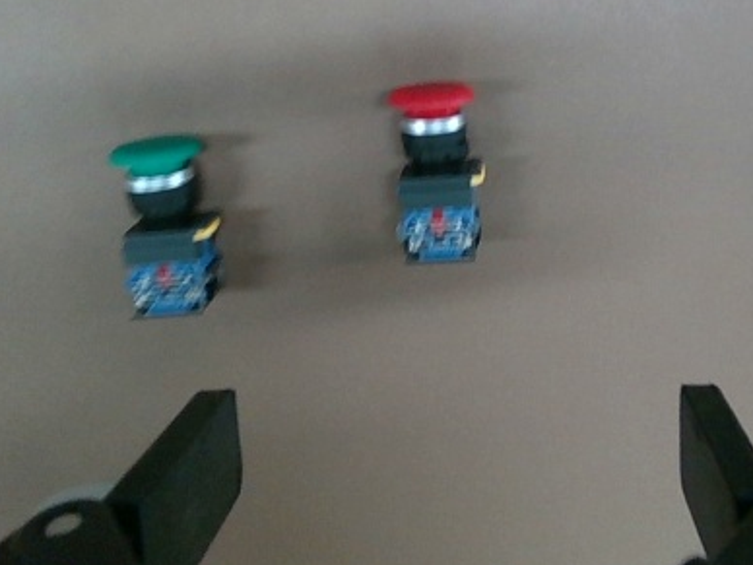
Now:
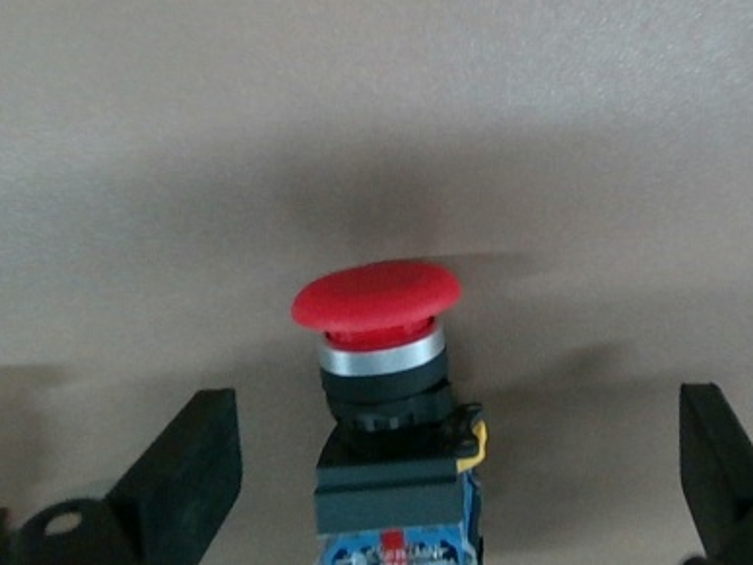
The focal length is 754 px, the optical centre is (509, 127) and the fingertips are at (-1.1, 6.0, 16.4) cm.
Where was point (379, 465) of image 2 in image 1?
[431, 177]
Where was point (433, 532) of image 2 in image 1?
[458, 211]
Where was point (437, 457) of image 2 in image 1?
[461, 175]
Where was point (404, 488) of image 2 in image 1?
[444, 188]
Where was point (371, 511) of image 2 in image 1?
[427, 198]
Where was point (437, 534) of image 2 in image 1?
[460, 212]
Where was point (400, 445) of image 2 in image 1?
[442, 168]
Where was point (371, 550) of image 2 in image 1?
[427, 219]
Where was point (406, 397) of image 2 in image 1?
[445, 146]
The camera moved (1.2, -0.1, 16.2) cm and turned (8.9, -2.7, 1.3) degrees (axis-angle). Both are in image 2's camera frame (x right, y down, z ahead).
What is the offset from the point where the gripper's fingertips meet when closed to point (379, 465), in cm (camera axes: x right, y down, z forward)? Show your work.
Match in image 1: (431, 177)
Lens distortion: small
With the camera's turn undone = (431, 177) rotated by (-8.9, 2.7, -1.3) degrees = (468, 298)
Shift in y = 298 − 465 = -167 px
Pixels from centre = 298 − 127 = 171 px
Depth = (focal length × move down − pixels from centre × move ahead) ÷ shift = (754 × (-0.1) − 171 × 16.2) ÷ (-167) = (-75.4 − 2770.2) ÷ (-167) = -2845.6 ÷ (-167) = 17.0 cm
Right of the camera = (x − centre x) × depth ÷ focal length = (379 − 509) × 17.0 ÷ 754 = -2.9 cm
Down from the camera = (y − centre y) × depth ÷ focal length = (465 − 127) × 17.0 ÷ 754 = 7.6 cm
From the fingertips = (right, down, depth) − fingertips = (-2.9, 7.6, 17.0) − (-1.1, 6.0, 16.4) = (-1.8, 1.6, 0.6) cm
Would closing now pinch that exact spot? no
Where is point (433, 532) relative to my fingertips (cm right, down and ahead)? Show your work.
Match in image 1: (458, 211)
Lens distortion: small
With the camera's turn undone = (458, 211) rotated by (-8.9, 2.7, -1.3) degrees = (496, 333)
Shift in y = 333 − 532 = -199 px
Pixels from centre = 333 − 127 = 206 px
Depth = (focal length × move down − pixels from centre × move ahead) ÷ shift = (754 × (-0.1) − 206 × 16.2) ÷ (-199) = (-75.4 − 3337.2) ÷ (-199) = -3412.6 ÷ (-199) = 17.1 cm
Right of the camera = (x − centre x) × depth ÷ focal length = (433 − 509) × 17.1 ÷ 754 = -1.7 cm
Down from the camera = (y − centre y) × depth ÷ focal length = (532 − 127) × 17.1 ÷ 754 = 9.2 cm
From the fingertips = (right, down, depth) − fingertips = (-1.7, 9.2, 17.1) − (-1.1, 6.0, 16.4) = (-0.6, 3.2, 0.7) cm
Would closing now pinch that exact spot? no
